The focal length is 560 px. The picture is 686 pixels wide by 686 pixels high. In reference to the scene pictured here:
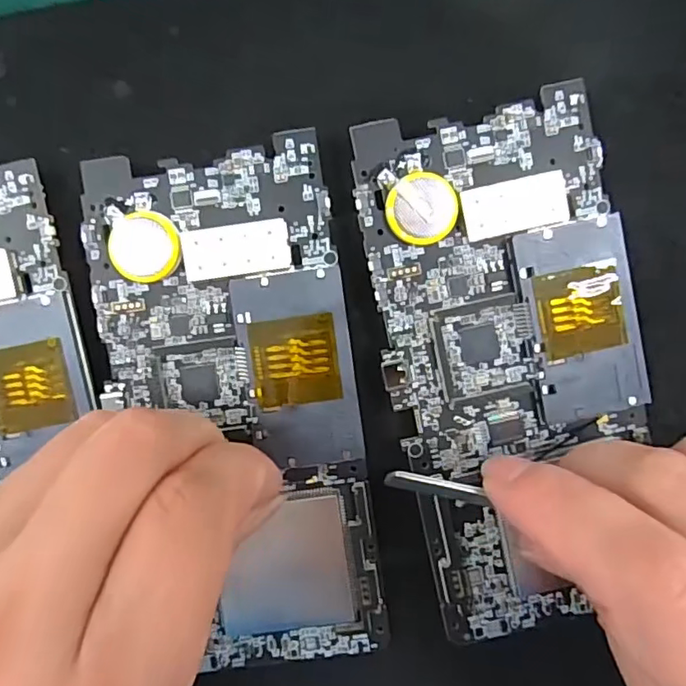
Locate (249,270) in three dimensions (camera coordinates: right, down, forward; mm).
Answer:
(-27, -21, 159)

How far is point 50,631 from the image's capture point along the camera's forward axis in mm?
100

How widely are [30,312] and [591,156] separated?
170mm

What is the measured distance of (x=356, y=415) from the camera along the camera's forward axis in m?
0.164

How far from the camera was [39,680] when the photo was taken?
0.317 feet

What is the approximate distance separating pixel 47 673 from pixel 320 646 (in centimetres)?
9.6

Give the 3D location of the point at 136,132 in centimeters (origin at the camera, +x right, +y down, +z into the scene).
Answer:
(-6.1, -6.2, 16.3)

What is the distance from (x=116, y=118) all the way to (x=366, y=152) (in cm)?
7.5

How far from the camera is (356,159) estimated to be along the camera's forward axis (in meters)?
0.158

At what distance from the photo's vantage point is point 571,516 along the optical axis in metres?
0.114

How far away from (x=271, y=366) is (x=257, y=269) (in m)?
0.028

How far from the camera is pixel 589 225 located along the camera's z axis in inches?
6.36

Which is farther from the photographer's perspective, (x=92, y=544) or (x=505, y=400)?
(x=505, y=400)

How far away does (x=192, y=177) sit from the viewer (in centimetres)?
16.0

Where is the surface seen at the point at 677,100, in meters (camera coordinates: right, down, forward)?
(0.101, -0.073, 0.169)

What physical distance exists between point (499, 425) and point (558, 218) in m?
0.063

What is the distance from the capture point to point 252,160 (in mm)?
159

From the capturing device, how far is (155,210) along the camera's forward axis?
0.160 meters

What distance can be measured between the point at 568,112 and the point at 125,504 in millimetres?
155

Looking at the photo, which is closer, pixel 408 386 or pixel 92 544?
pixel 92 544
